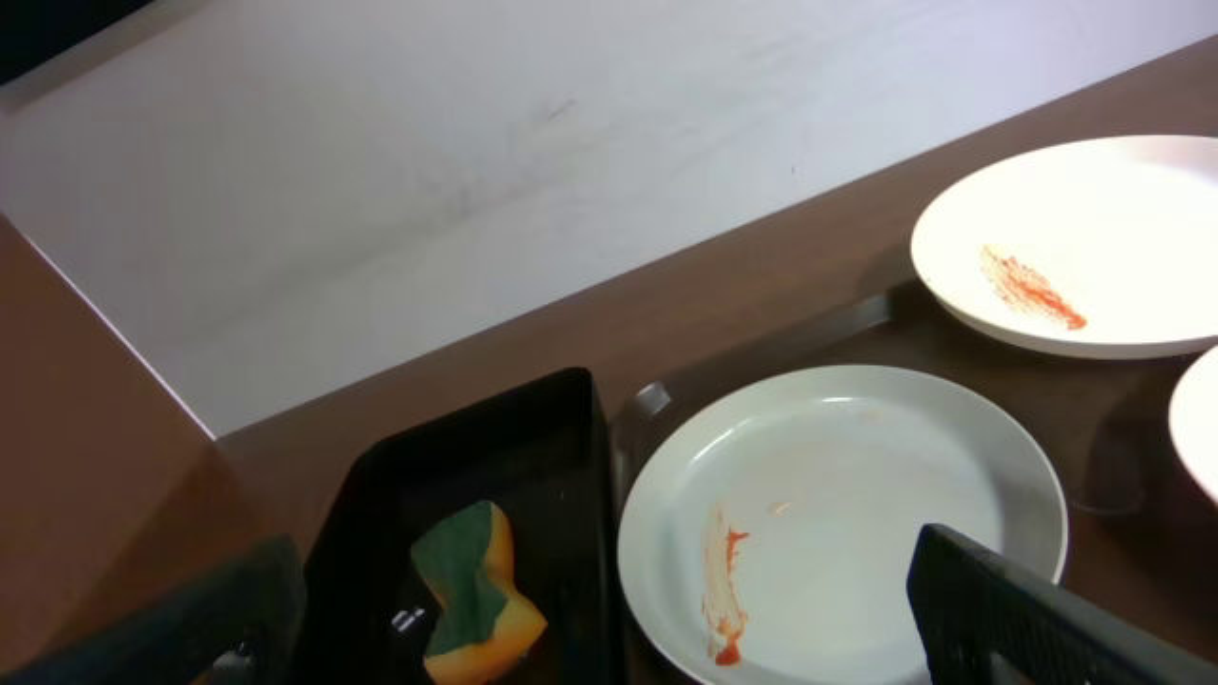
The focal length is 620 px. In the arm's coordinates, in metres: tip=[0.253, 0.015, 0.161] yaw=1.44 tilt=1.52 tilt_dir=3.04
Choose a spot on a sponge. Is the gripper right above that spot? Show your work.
Sponge: pixel (472, 590)
Where the gripper would land: below the image
Gap right in the image ≈ -0.134 m
Gap up in the image ≈ 0.141 m
Image right, in the arm's axes = (cos(yaw), sin(yaw)) = (cos(1.44), sin(1.44)) = (0.130, 0.991)
Image up, in the arm's axes = (-sin(yaw), cos(yaw)) = (-0.991, 0.130)
Move = gap right · image right + gap up · image up = -0.134 · (0.130, 0.991) + 0.141 · (-0.991, 0.130) = (-0.157, -0.114) m
Target = tip + move = (0.253, 0.015) + (-0.157, -0.114) = (0.096, -0.099) m
Distance to move = √((-0.157)² + (-0.114)²) = 0.194 m
Lined up (within 0.02 m)? 0.194 ≥ 0.02, so no
